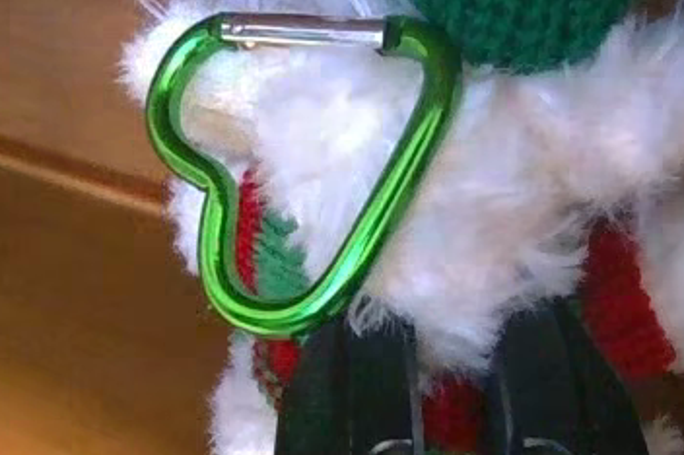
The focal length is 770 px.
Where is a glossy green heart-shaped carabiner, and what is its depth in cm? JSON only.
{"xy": [410, 37], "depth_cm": 8.0}
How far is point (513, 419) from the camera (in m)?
0.075
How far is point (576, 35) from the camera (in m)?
0.077
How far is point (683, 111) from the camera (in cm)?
8.2
